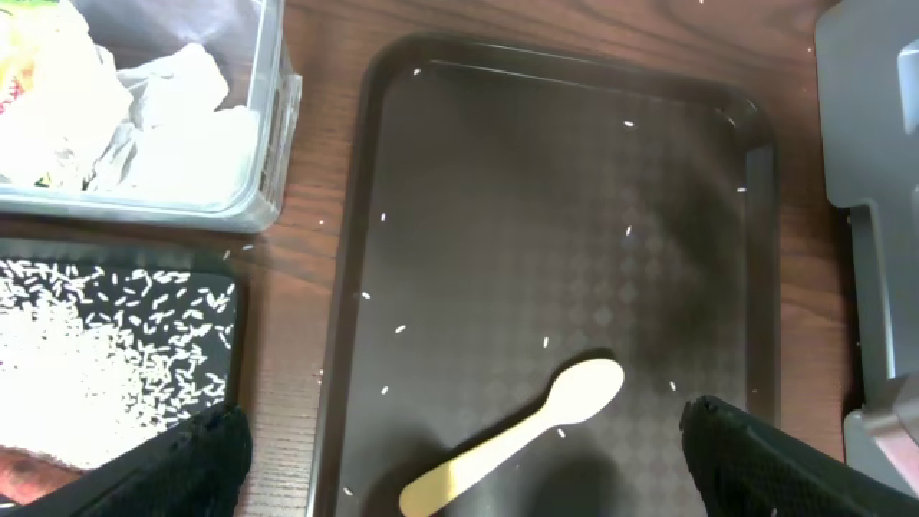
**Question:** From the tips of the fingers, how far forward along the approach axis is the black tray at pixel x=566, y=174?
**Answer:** 249 millimetres.

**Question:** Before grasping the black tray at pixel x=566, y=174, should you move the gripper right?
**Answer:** Yes.

